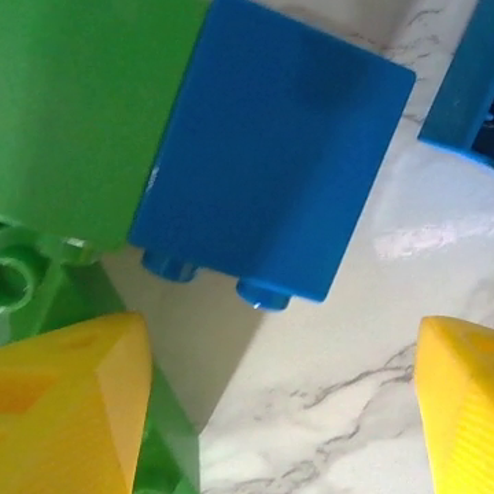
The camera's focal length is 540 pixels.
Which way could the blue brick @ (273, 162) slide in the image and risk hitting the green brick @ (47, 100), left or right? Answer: Left
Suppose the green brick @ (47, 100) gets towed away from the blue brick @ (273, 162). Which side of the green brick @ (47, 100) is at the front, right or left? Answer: Left
